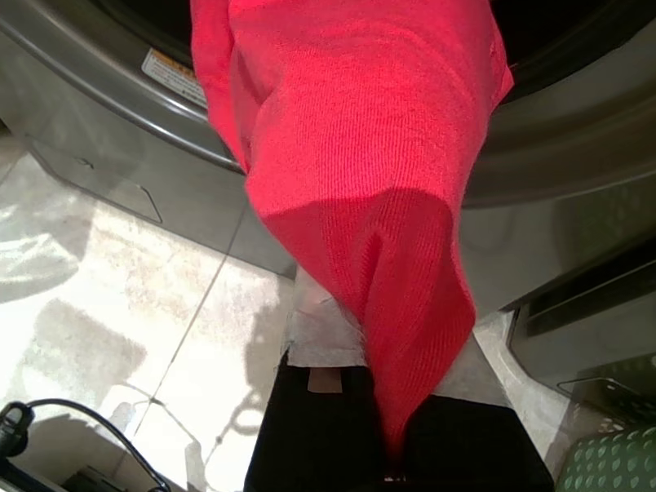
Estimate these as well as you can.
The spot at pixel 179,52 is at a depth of 42 cm.
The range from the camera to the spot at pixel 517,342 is 71 cm.
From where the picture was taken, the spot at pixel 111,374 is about 69 cm away.
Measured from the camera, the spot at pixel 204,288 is 75 cm away.
